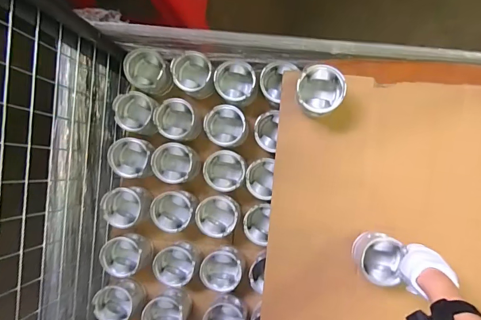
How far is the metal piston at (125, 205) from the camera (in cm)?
84.5
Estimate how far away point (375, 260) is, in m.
0.670
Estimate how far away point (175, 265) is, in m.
0.806
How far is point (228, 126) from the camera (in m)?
0.798
